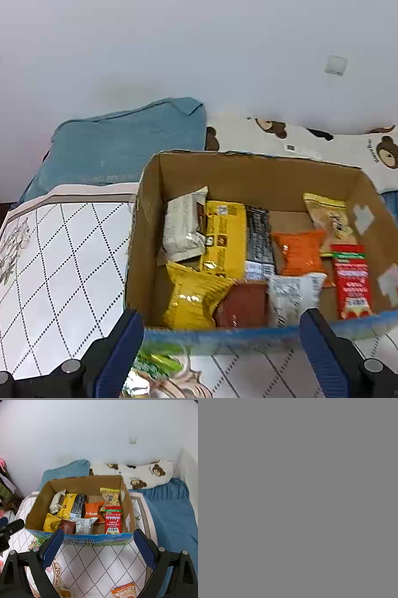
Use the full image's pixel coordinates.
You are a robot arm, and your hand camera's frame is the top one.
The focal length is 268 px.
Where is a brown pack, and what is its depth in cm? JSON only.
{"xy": [244, 303], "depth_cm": 30.7}
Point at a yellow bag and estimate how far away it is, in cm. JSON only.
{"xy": [194, 298], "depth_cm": 27.6}
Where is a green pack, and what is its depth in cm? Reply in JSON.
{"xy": [150, 366], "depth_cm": 27.8}
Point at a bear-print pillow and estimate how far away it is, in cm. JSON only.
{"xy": [348, 149], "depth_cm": 95.1}
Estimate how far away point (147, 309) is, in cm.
28.6
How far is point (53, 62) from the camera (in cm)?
75.8
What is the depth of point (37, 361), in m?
0.26
